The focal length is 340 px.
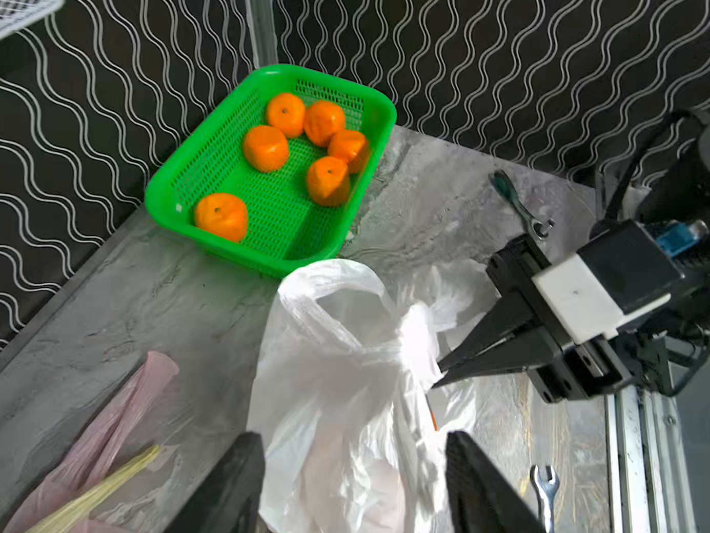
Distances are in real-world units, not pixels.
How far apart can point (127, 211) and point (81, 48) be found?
0.222 metres

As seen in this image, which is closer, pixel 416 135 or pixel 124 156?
pixel 124 156

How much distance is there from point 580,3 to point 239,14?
59.9 centimetres

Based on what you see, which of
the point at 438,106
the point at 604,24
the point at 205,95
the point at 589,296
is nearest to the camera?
the point at 589,296

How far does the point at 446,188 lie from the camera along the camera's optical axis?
0.627m

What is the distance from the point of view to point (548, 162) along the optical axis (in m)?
0.709

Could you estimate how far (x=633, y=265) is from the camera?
137 mm

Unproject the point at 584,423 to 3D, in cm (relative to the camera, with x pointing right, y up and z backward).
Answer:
(28.8, -18.5, -43.4)

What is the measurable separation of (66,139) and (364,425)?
20.04 inches

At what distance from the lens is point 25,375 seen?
412 millimetres

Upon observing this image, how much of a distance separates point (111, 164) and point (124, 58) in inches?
5.54

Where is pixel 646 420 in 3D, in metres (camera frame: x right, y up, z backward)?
(0.371, -0.183, -0.439)

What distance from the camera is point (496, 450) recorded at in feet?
1.350

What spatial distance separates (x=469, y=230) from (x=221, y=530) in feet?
1.852

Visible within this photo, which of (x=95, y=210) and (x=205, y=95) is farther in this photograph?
(x=205, y=95)

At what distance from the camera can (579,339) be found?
0.148 m

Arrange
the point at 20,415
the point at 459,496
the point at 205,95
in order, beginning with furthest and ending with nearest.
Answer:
1. the point at 205,95
2. the point at 20,415
3. the point at 459,496

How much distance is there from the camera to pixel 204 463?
15.04 inches

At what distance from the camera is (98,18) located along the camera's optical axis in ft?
1.416

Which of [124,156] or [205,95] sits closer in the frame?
[124,156]

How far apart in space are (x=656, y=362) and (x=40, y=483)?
2.440 ft

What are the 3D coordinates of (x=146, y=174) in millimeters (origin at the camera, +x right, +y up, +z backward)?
(-352, 147, -581)

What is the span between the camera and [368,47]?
2.231 feet
